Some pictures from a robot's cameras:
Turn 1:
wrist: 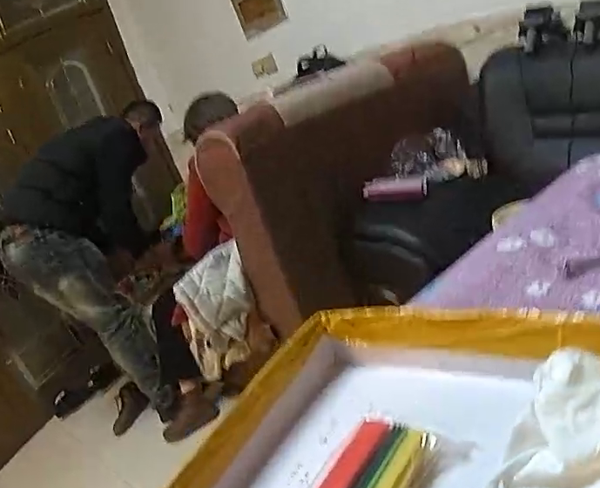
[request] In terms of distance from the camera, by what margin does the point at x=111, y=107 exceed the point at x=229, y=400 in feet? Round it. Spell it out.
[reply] four feet
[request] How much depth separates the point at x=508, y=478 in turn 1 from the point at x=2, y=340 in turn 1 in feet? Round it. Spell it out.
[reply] eight feet
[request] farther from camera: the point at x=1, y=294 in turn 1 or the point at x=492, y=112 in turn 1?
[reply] the point at x=1, y=294 in turn 1
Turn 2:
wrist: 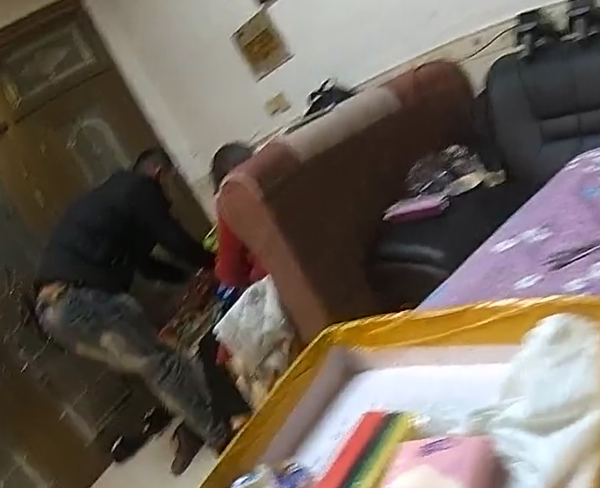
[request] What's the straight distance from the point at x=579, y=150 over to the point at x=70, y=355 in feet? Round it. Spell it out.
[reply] nine feet
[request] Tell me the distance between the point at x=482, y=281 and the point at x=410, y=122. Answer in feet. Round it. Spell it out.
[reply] four feet
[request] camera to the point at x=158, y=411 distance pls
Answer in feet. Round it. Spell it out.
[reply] nine feet
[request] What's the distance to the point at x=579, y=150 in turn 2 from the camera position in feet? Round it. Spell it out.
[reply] five feet
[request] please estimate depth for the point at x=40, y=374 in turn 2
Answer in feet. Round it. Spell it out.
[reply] nine feet
